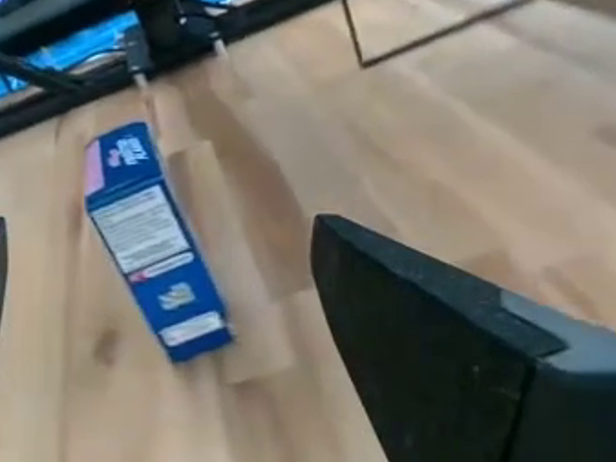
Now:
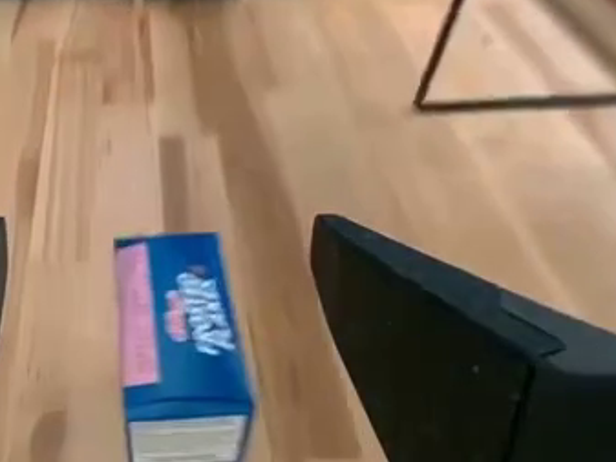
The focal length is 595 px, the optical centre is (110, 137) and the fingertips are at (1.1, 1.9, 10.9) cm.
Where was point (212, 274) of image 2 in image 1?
[136, 136]
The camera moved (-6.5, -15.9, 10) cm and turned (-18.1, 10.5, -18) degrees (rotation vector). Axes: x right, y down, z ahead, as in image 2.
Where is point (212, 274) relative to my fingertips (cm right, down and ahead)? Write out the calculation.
In image 1: (136, 136)
Lens distortion: small
With the camera's turn undone = (136, 136) rotated by (18.1, -10.5, 18) degrees = (56, -66)
Disparity in y = -66 − 274 = -340 px
Pixels from centre = -66 − 137 = -203 px
Depth = (focal length × move down − pixels from centre × move ahead) ÷ disparity = (595 × (-15.9) − (-203) × 10) ÷ (-340) = (-9460.5 − (-2030)) ÷ (-340) = -7430.5 ÷ (-340) = 21.9 cm
Right of the camera = (x − centre x) × depth ÷ focal length = (212 − 110) × 21.9 ÷ 595 = 3.8 cm
Down from the camera = (y − centre y) × depth ÷ focal length = (274 − 137) × 21.9 ÷ 595 = 5.0 cm
Offset = (right, down, depth) − fingertips = (3.8, 5.0, 21.9) − (1.1, 1.9, 10.9) = (2.7, 3.1, 11.0) cm
Would the fingertips close on that exact spot? no
